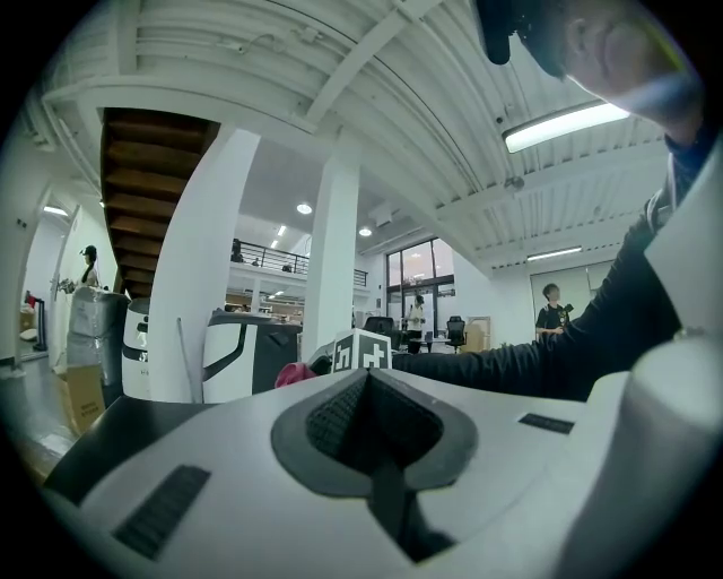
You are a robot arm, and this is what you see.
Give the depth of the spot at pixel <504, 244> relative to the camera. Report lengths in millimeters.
About 3052 millimeters.

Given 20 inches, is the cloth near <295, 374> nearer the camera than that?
Yes.

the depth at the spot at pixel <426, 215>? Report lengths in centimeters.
About 209.8 centimeters.

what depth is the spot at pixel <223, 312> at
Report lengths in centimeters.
About 103.9 centimeters.

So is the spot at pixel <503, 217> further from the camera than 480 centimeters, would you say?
No.

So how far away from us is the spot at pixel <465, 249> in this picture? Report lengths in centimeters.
About 300.6 centimeters.

